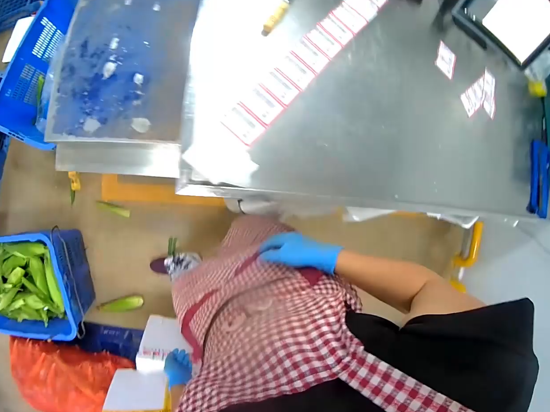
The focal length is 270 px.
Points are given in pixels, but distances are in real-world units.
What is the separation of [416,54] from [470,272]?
6.124 ft

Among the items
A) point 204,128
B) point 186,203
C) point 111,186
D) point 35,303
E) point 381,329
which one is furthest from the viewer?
point 186,203

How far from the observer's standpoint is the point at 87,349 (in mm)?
937

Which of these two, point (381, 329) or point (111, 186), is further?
point (111, 186)

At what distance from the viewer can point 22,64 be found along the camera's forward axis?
0.69 m

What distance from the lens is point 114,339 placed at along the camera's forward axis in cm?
105.0

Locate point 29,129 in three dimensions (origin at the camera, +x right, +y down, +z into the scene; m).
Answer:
(-1.178, -0.379, 0.878)

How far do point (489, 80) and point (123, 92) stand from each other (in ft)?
3.64

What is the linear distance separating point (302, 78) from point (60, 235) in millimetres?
1045

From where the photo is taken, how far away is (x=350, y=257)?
0.40 meters

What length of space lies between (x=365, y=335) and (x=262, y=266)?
0.950 feet

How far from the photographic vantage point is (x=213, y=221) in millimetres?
1325

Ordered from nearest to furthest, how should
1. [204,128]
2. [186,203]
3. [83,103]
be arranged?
[204,128] → [83,103] → [186,203]

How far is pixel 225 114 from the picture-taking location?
449 mm

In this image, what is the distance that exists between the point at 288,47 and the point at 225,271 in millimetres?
535

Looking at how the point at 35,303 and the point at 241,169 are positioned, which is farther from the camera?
the point at 35,303

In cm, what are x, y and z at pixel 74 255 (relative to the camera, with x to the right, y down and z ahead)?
(-87.3, 21.8, 94.7)

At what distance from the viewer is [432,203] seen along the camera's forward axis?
66.5cm

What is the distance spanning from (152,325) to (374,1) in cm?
135.5

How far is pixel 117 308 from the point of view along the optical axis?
112.2cm

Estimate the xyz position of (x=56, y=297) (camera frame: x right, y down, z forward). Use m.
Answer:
(-0.909, 0.387, 0.823)

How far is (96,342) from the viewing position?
99.1 centimetres
